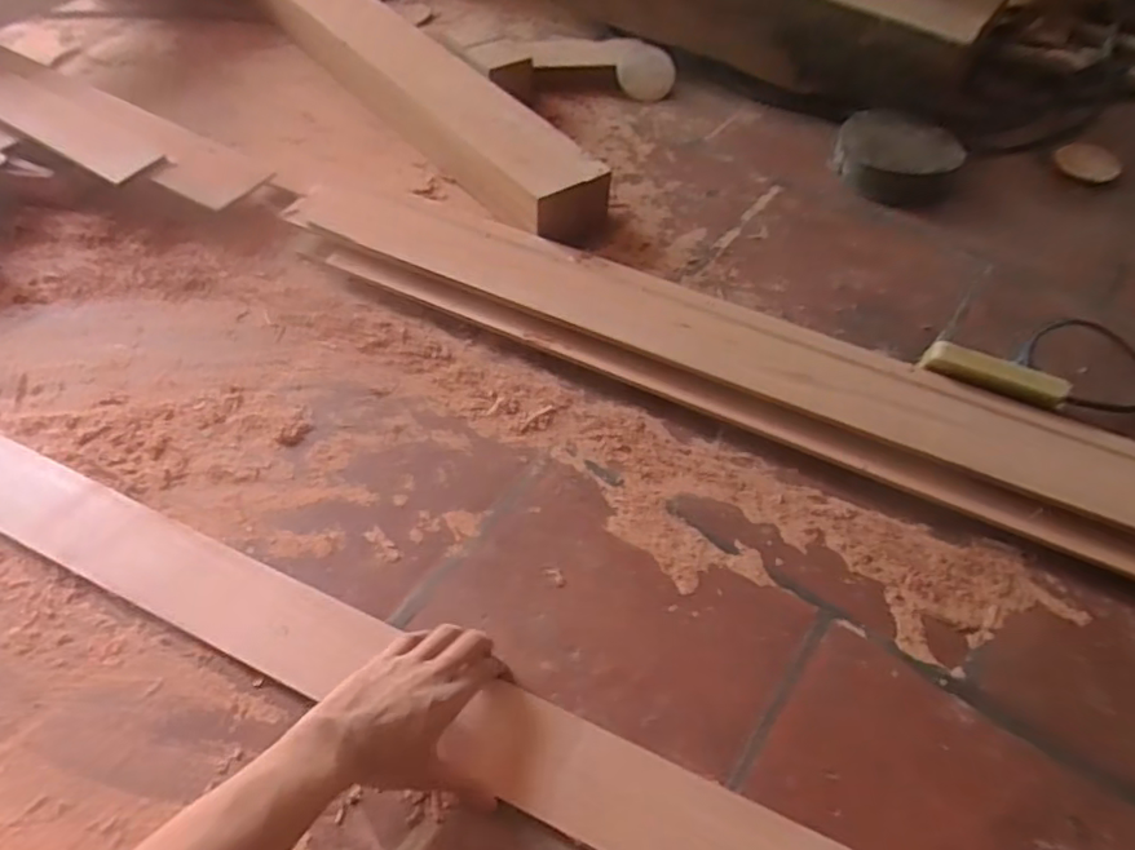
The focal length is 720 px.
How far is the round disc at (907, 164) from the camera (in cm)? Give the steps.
Edge pixels: (836, 139), (953, 181)
Actual size ≈ 18.2 cm
Size in pixels = sqrt((953 - 836)^2 + (181 - 139)^2) = 124 px
Distance from the camera = focal length * actual size / size in pixels = 720 * 18.2 / 124 = 105.7 cm
